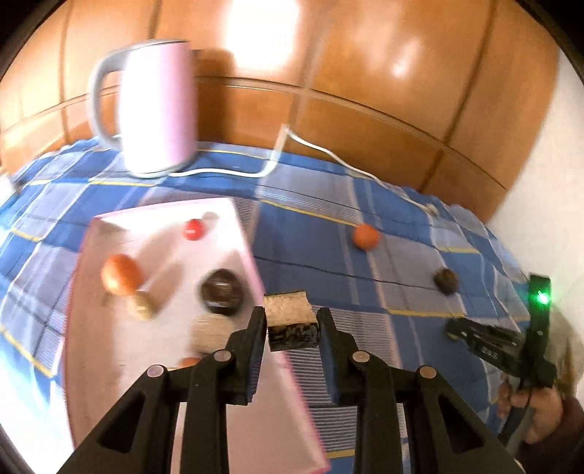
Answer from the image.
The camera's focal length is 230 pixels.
The spot at (211, 311) lies at roughly 18cm from the camera.
From where the picture was taken, the spot at (161, 258) is about 22cm away.
The photo places the spot at (162, 333) at a depth of 17cm.
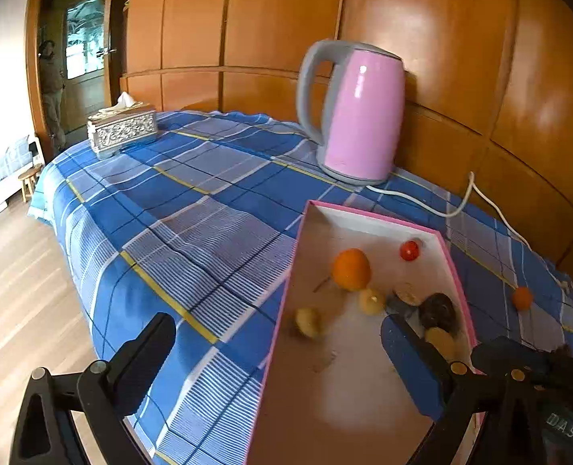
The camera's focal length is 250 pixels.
The spot at (204, 358) lies at roughly 17cm from the camera.
From where the picture was taken, the spot at (343, 358) is about 18cm away.
The photo places the spot at (120, 268) at a depth of 23cm.
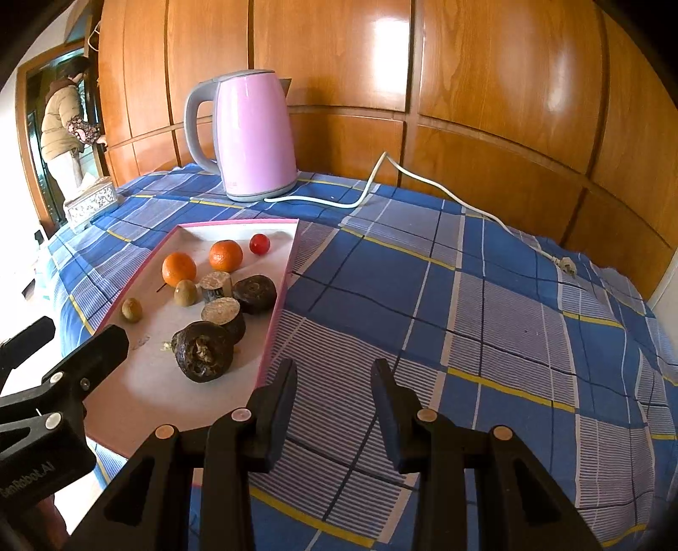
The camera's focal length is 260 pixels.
The spot at (442, 212) lies at roughly 41cm from the camera.
From where the picture was taken, the spot at (336, 134) is about 48cm away.
The photo places the spot at (184, 98) at a depth of 53cm.
